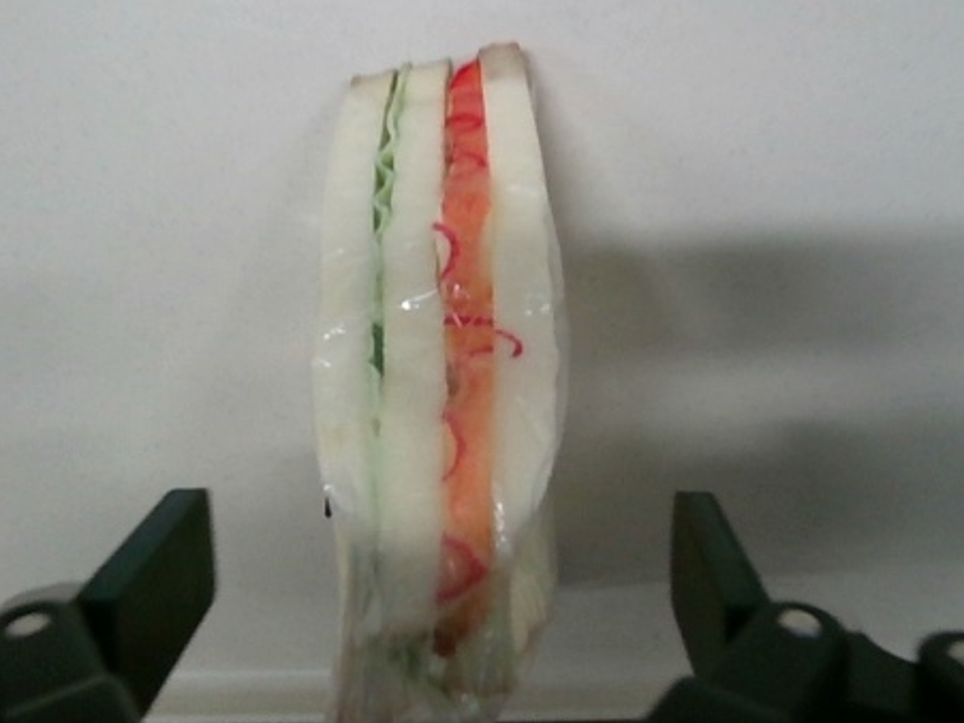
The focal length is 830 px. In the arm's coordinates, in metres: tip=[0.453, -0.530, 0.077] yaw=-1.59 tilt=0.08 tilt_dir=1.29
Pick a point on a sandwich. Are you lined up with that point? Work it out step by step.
Sandwich: at (443, 403)
Where the gripper would land: (448, 508)
Error right in the image ≈ 0.001 m
Error up in the image ≈ 0.023 m
Image right, in the arm's axes = (cos(yaw), sin(yaw)) = (cos(-1.59), sin(-1.59)) = (-0.019, -1.000)
Image up, in the arm's axes = (-sin(yaw), cos(yaw)) = (1.000, -0.019)
Move = error right × image right + error up × image up = 0.001 × (-0.019, -1.000) + 0.023 × (1.000, -0.019) = (0.023, -0.001) m
Goal = tip + move = (0.453, -0.530) + (0.023, -0.001) = (0.476, -0.531) m
Distance to move = √(0.023² + (-0.001)²) = 0.023 m
Lined up (within 0.02 m)? 0.023 ≥ 0.02, so no
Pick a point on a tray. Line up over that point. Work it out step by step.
Tray: at (892, 41)
Where the gripper would land: (448, 508)
Error right in the image ≈ 0.106 m
Error up in the image ≈ 0.094 m
Image right, in the arm's axes = (cos(yaw), sin(yaw)) = (cos(-1.59), sin(-1.59)) = (-0.019, -1.000)
Image up, in the arm's axes = (-sin(yaw), cos(yaw)) = (1.000, -0.019)
Move = error right × image right + error up × image up = 0.106 × (-0.019, -1.000) + 0.094 × (1.000, -0.019) = (0.092, -0.108) m
Goal = tip + move = (0.453, -0.530) + (0.092, -0.108) = (0.545, -0.638) m
Distance to move = √(0.092² + (-0.108)²) = 0.142 m
Already lined up (within 0.02 m)? 0.142 ≥ 0.02, so no
